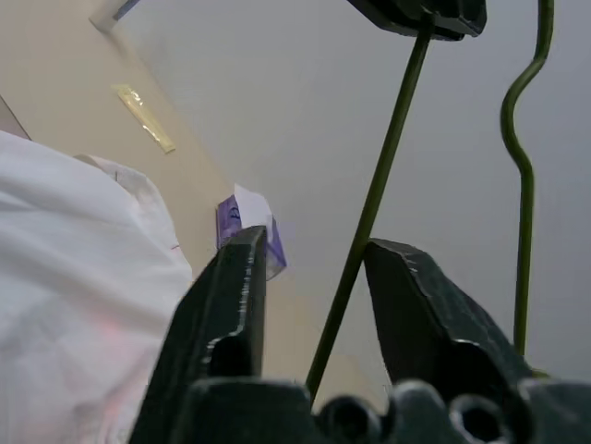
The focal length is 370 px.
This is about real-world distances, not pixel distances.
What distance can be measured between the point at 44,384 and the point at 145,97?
1.681 ft

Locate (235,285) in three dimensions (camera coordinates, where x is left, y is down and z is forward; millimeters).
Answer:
(10, 12, 68)

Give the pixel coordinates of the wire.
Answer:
(369,212)

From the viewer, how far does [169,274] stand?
316 mm

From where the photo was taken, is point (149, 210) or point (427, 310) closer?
point (427, 310)

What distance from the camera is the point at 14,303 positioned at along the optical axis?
0.672ft

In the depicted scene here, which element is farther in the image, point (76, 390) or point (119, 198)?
point (119, 198)

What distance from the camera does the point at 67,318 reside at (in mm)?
231

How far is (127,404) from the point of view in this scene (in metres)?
0.221

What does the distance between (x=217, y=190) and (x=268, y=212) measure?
0.408 ft

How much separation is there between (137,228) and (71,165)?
0.075 metres

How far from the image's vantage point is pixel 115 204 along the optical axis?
0.323 meters

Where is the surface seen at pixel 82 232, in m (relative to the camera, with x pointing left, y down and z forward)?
(0.160, 0.009, 0.278)

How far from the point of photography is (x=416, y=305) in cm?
6.9

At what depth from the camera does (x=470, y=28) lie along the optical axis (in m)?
0.128

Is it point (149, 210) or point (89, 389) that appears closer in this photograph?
point (89, 389)

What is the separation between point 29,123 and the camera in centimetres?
31.7

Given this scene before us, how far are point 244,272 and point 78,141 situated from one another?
372 millimetres
